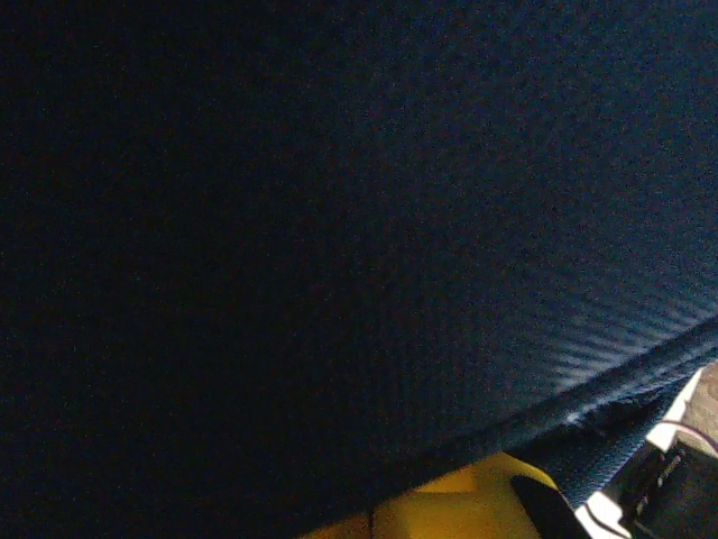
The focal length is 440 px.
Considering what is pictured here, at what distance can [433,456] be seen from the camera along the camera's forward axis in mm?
66

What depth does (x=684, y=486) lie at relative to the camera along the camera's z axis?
0.994 ft

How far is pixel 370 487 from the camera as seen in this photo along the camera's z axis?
0.200 feet

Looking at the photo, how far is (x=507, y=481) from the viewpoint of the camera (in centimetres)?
6.2

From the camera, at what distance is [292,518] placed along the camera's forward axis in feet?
0.191

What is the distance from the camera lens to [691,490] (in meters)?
0.299

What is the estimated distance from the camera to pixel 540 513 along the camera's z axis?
0.055m

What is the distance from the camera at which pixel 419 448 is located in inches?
2.60

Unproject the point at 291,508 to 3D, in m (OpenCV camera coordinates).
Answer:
(-0.010, 0.032, 0.058)

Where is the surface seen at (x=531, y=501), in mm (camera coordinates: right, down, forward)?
(22, 31, 58)

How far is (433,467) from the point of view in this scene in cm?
6.5
